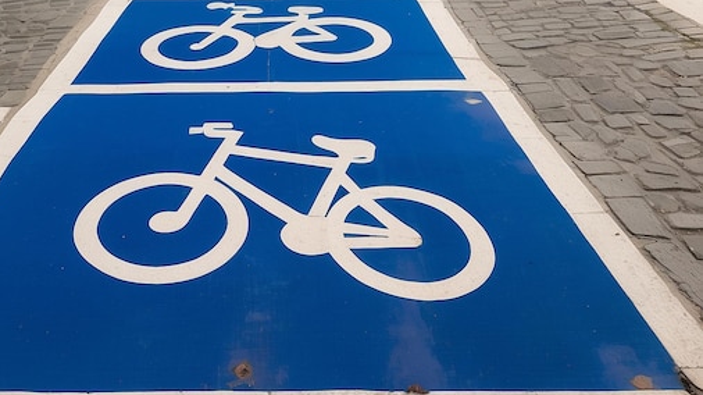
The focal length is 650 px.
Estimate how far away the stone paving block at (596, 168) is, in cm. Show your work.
Opposite edges: (579, 168), (620, 167)
Real size ≈ 26.7 cm
Apparent size = sqrt((620 - 579)^2 + (168 - 167)^2) = 41 px
Depth = focal length * real size / apparent size = 650 * 26.7 / 41 = 423.3 cm
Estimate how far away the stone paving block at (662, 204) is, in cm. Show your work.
Opposite edges: (649, 204), (682, 204)
Real size ≈ 19.5 cm
Apparent size = 682 - 649 = 33 px
Depth = focal length * real size / apparent size = 650 * 19.5 / 33 = 384.1 cm
